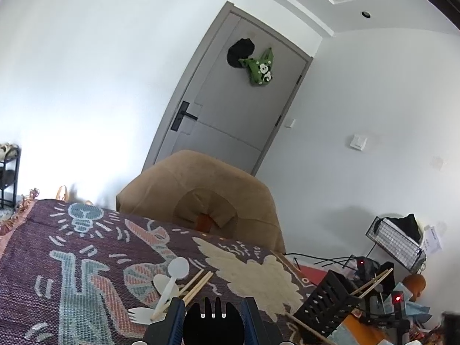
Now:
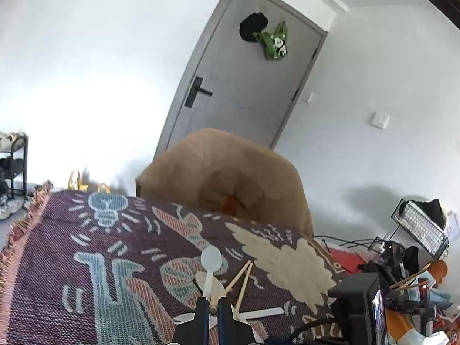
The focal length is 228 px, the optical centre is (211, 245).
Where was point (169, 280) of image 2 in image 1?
[130, 280]
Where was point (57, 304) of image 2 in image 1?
[30, 289]
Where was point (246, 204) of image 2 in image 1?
[219, 223]
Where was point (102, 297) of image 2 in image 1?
[69, 287]
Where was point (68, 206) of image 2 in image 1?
[50, 212]
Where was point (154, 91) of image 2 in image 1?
[142, 114]
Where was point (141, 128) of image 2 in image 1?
[128, 150]
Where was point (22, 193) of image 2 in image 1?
[11, 205]
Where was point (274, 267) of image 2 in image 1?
[236, 277]
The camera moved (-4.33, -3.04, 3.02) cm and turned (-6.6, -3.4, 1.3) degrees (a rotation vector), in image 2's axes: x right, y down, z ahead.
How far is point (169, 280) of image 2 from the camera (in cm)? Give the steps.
In image 1: (130, 280)
Lens distortion: too large to triangulate
Estimated depth ≈ 30.4 cm
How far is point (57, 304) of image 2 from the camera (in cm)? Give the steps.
In image 1: (30, 289)
Lens distortion: too large to triangulate
Estimated depth ≈ 20.1 cm
